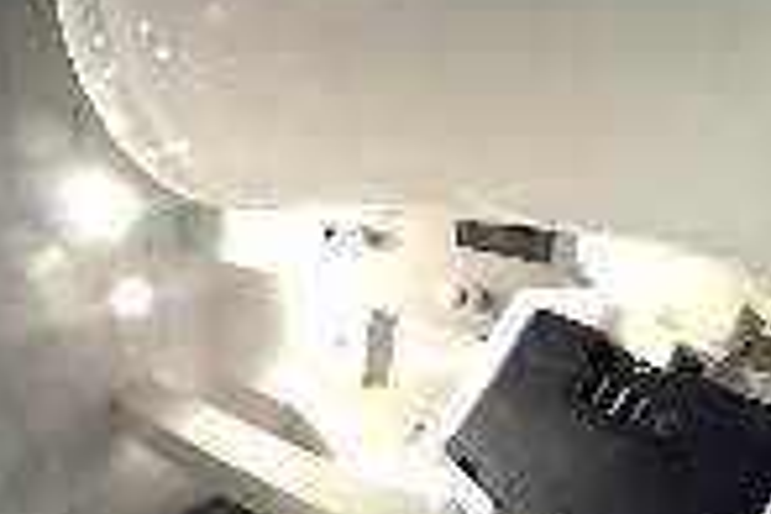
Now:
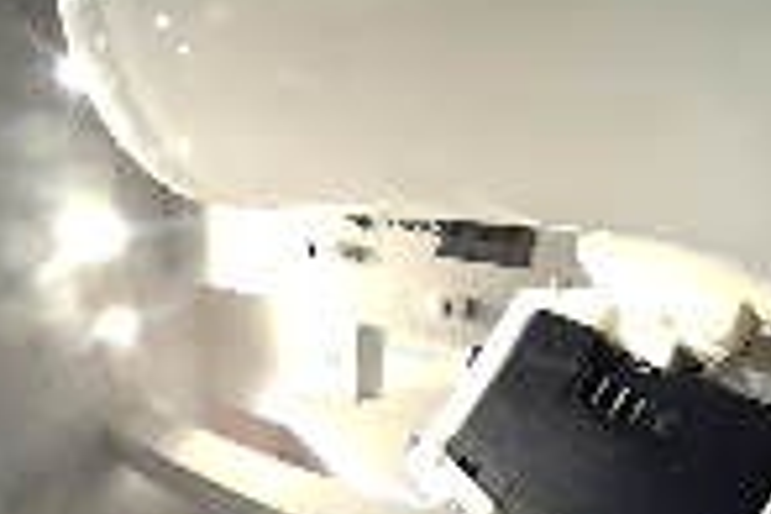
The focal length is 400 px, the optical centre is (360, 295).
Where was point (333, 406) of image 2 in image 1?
[339, 388]
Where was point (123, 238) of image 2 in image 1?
[137, 210]
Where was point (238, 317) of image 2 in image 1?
[249, 294]
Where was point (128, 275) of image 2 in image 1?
[141, 247]
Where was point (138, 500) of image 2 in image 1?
[142, 473]
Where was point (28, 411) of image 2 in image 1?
[36, 380]
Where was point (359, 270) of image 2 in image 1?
[369, 254]
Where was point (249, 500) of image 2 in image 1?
[253, 480]
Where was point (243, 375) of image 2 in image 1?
[252, 352]
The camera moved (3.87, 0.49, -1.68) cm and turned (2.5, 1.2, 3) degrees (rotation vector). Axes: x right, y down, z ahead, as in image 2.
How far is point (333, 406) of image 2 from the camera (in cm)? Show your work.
Same point in image 1: (339, 388)
Lens distortion: small
Without the rotation = (339, 388) rotated by (-2.5, -1.2, -3) degrees = (336, 408)
Shift in x = 336 - 333 = 3 px, too small to triangulate
Depth ≈ 361.9 cm
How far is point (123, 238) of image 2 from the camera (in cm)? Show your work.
Same point in image 1: (137, 210)
Lens distortion: too large to triangulate
Depth ≈ 316.7 cm
